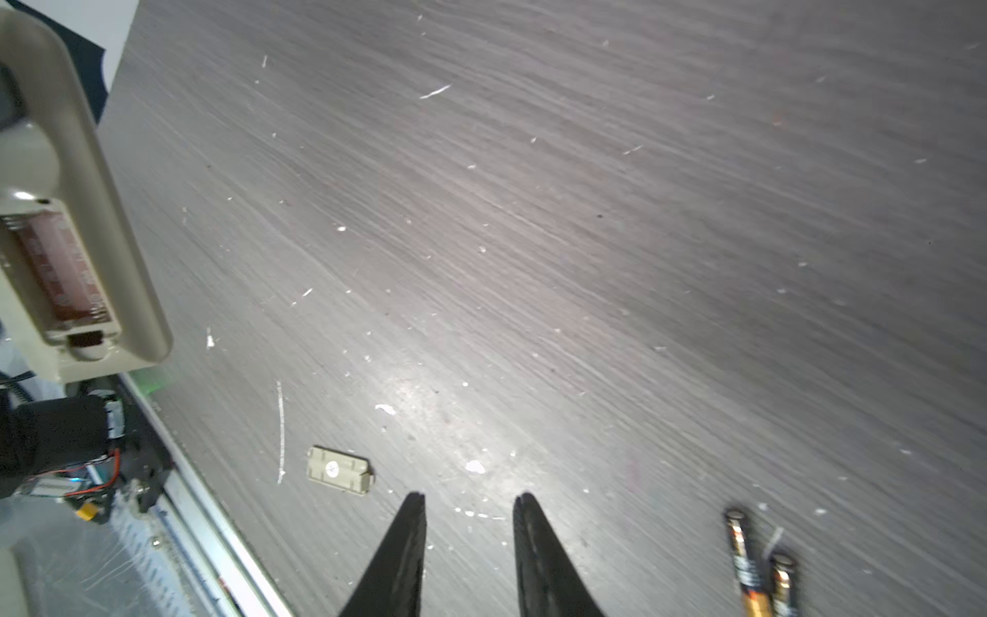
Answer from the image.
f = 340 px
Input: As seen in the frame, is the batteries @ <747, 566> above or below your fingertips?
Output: below
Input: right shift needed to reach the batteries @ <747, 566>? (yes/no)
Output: yes
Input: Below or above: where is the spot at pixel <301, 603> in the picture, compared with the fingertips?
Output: below
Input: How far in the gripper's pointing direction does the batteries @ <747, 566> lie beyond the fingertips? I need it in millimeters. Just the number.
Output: 31
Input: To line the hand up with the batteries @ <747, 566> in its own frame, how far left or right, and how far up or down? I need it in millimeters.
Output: right: 132, down: 85
